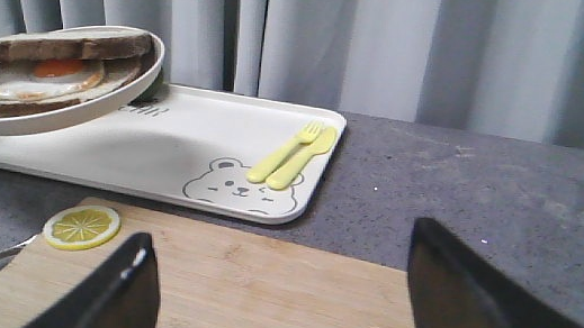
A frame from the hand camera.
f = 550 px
- After a pan to centre the sandwich that goes twice as far as needed, on which side of centre does the sandwich end up, left or right?
= right
- Should a planner that only sees the left half of the picture be able to grasp the sandwich?
= yes
